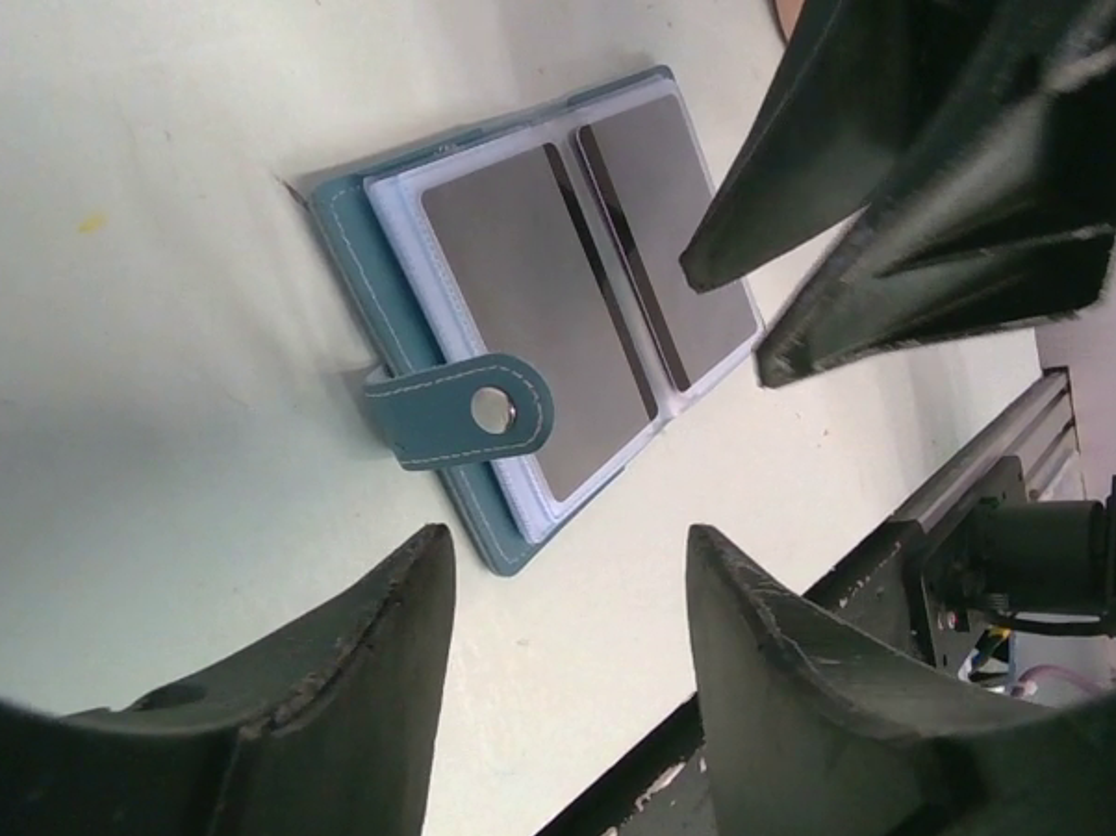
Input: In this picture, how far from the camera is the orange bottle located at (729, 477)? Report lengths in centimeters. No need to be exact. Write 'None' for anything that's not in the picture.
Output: None
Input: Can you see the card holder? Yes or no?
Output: yes
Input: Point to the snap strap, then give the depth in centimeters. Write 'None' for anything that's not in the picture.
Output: (464, 414), 16 cm
